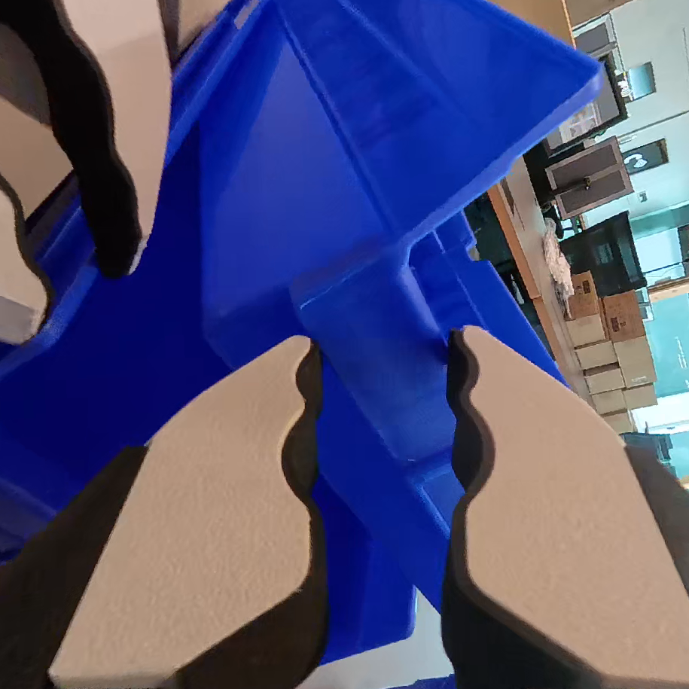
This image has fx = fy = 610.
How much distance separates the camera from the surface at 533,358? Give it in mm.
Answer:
389 mm
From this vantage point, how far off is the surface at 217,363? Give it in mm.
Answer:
289 mm
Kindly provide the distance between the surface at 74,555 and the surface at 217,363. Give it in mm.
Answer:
215 mm
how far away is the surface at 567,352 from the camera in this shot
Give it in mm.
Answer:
2118 mm
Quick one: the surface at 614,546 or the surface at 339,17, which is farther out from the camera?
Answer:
The surface at 339,17
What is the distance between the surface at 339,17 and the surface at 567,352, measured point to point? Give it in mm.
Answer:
2053 mm
